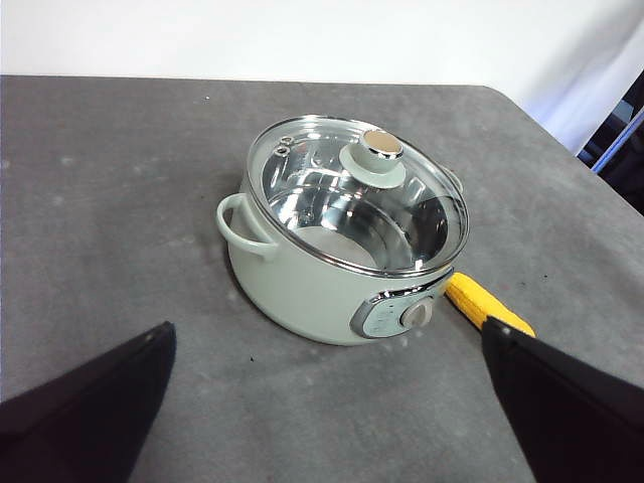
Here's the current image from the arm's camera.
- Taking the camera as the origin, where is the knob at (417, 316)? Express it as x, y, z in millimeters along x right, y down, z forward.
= (84, 72, 440)
